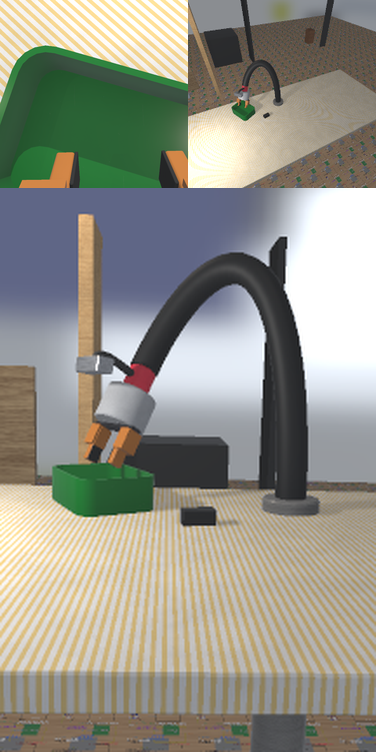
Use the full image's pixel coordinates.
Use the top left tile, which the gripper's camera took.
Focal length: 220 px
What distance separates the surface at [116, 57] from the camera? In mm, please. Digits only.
208
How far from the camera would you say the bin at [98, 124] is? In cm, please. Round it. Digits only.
20
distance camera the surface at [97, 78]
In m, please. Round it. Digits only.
0.20
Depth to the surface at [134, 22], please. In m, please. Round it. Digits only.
0.21
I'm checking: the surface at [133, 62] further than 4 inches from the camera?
yes
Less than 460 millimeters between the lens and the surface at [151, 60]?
yes
